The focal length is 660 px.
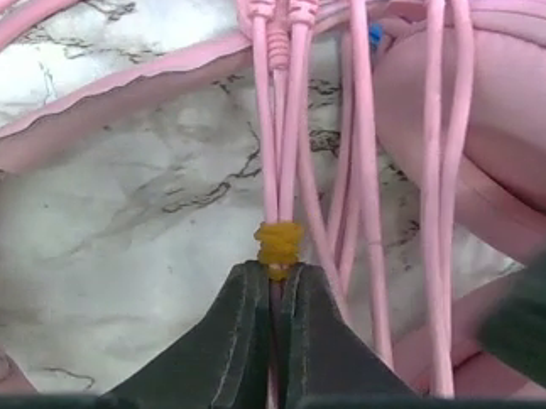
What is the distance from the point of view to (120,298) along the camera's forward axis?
189 mm

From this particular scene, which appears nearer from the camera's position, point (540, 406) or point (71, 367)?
point (540, 406)

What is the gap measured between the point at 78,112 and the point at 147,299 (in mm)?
61

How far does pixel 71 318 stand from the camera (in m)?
0.184

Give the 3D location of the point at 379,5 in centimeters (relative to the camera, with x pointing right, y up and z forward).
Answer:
(2.7, 5.1, 16.7)

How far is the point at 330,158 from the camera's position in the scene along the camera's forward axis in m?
0.211

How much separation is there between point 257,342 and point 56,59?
10.7cm

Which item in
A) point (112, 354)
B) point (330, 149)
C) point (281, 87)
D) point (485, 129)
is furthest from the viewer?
point (330, 149)

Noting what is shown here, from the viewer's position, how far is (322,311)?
4.31 inches

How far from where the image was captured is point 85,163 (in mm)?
181

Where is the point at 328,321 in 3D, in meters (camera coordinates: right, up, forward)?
(0.009, -0.019, 0.105)

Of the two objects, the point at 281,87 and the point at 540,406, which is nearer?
the point at 540,406

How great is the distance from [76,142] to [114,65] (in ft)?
0.077

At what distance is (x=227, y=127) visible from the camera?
7.74 inches

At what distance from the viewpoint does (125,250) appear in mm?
188

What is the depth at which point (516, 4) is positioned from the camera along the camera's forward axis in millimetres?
151

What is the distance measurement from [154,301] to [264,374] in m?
0.081

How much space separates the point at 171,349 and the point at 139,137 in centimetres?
10.1

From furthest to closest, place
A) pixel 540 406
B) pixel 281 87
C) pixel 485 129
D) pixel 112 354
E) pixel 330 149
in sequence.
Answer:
pixel 330 149
pixel 112 354
pixel 485 129
pixel 281 87
pixel 540 406

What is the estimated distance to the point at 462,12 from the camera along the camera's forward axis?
149 mm

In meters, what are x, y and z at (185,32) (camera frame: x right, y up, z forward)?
(-0.025, 0.049, 0.189)

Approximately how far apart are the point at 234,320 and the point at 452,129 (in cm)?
7.0

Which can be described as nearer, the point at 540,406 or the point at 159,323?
the point at 540,406
